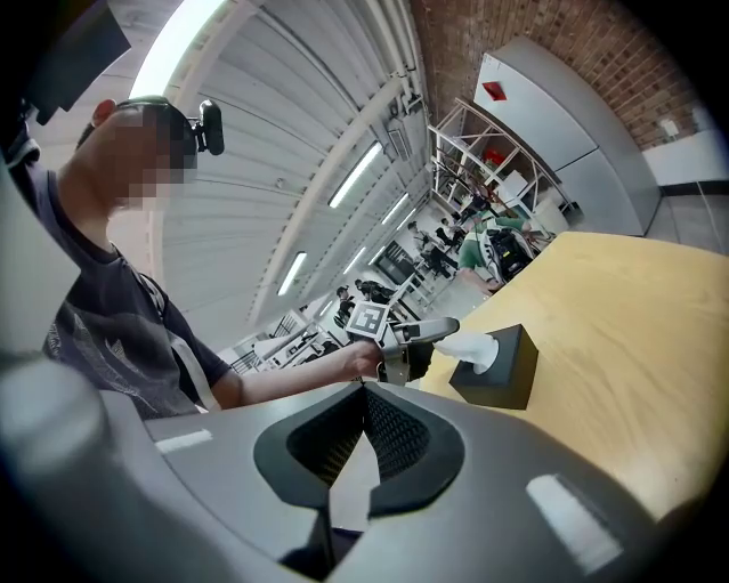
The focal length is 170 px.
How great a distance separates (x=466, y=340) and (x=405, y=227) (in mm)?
4867

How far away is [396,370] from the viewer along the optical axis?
263 millimetres

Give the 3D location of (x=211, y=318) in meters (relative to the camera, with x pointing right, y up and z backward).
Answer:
(-2.797, -0.496, -2.535)

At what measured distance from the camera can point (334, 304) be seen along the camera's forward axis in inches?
186.28

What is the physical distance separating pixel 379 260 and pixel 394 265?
0.447 metres

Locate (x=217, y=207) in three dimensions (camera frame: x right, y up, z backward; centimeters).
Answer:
(-156.7, 90.6, -140.6)

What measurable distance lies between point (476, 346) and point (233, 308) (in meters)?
3.867

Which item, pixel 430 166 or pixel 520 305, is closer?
pixel 520 305

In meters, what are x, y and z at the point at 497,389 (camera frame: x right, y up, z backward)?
(0.182, -0.133, -0.182)

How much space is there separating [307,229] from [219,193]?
1774 mm

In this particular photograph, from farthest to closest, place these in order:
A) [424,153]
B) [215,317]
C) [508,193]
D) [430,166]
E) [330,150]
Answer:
[424,153], [430,166], [215,317], [330,150], [508,193]

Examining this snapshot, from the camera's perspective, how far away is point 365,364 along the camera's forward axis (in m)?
0.283

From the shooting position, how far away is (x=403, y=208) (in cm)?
457.9

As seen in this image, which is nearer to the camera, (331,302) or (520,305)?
(520,305)

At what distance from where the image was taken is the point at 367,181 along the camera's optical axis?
3218 millimetres

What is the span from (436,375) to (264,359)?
12.089ft

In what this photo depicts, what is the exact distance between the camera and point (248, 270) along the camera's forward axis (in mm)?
2609

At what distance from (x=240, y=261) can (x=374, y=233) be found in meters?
3.422

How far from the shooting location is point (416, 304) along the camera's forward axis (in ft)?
13.319

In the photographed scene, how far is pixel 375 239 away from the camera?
468.4 cm

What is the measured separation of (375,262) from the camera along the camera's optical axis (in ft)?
16.012

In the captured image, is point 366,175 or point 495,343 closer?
point 495,343

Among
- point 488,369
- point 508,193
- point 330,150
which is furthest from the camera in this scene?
point 330,150
